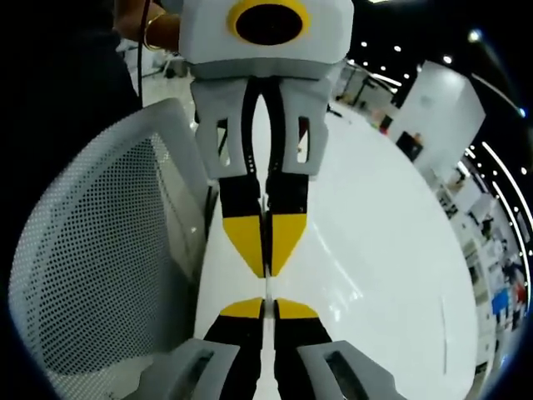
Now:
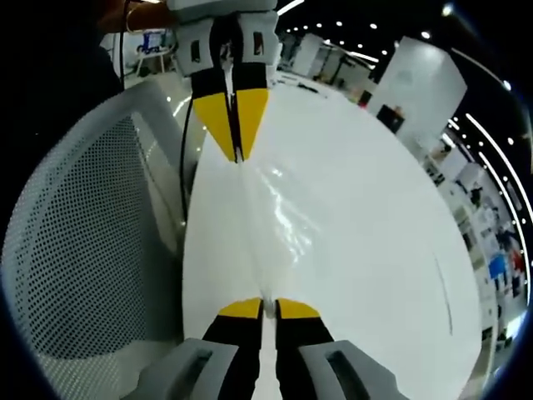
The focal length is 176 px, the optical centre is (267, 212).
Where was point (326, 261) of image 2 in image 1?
[336, 308]
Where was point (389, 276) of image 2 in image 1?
[394, 321]
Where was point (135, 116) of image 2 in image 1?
[153, 137]
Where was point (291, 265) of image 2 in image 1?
hidden
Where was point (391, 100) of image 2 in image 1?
[411, 126]
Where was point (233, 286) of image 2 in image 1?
hidden
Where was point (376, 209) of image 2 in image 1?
[390, 252]
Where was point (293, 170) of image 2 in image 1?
[315, 208]
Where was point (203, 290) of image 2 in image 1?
hidden
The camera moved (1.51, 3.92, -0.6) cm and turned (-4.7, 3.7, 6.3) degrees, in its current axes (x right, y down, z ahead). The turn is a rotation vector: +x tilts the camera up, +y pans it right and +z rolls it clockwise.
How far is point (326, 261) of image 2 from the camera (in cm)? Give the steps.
Match in image 1: (336, 308)
Lens distortion: too large to triangulate
Depth ≈ 23.1 cm
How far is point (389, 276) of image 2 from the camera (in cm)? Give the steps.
Match in image 1: (394, 321)
Lens distortion: too large to triangulate
Depth ≈ 24.1 cm
